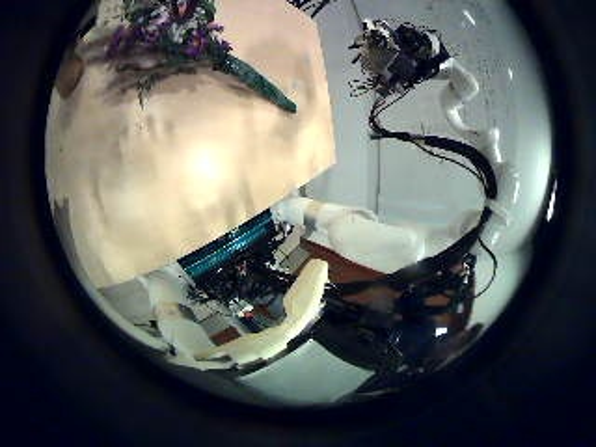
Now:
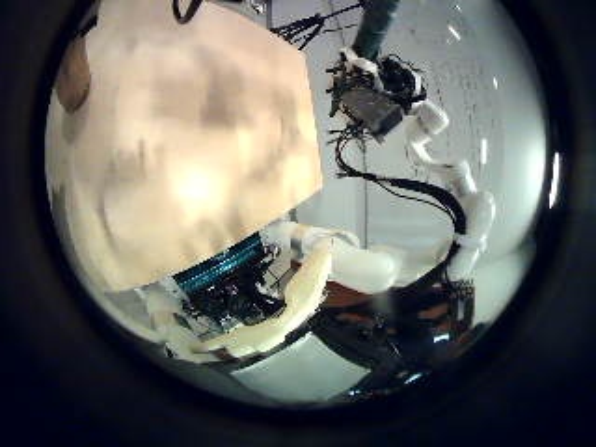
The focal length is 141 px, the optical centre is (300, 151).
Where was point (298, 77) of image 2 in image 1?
[311, 44]
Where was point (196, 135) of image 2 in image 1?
[200, 104]
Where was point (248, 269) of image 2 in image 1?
[260, 247]
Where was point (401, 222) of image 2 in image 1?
[413, 203]
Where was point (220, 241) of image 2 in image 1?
[231, 219]
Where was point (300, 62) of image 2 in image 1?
[314, 31]
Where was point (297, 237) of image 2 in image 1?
[311, 213]
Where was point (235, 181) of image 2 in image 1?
[245, 154]
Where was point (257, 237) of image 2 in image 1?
[268, 214]
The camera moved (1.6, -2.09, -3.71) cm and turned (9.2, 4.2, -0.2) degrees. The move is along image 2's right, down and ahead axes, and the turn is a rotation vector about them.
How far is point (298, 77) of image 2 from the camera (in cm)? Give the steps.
Same point in image 1: (311, 44)
Lens distortion: too large to triangulate
Depth by eye ~ 66.1 cm
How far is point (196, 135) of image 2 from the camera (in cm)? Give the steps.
Same point in image 1: (200, 104)
Lens distortion: too large to triangulate
Depth by eye ~ 28.4 cm
